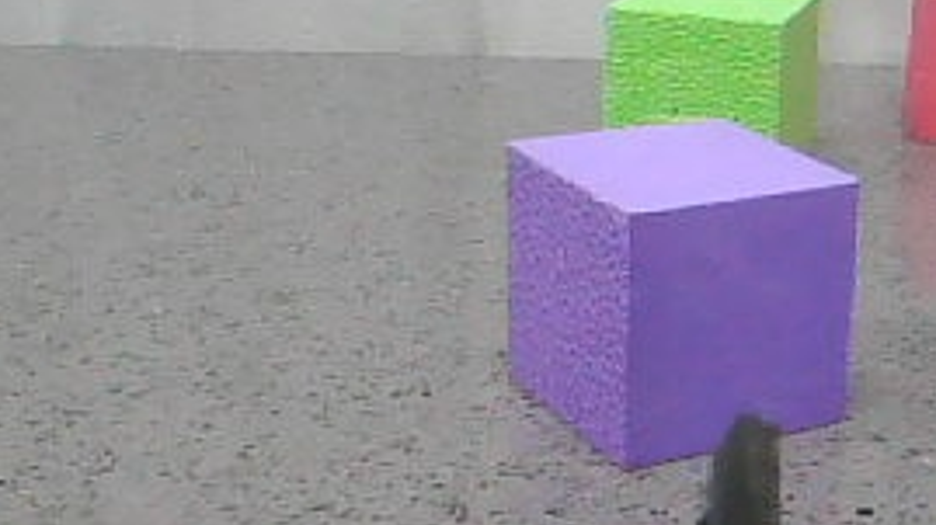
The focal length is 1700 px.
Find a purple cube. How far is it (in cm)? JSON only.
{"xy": [687, 255], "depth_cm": 36.0}
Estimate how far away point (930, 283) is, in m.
0.494
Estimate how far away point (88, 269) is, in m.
0.477
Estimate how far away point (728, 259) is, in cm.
36.6
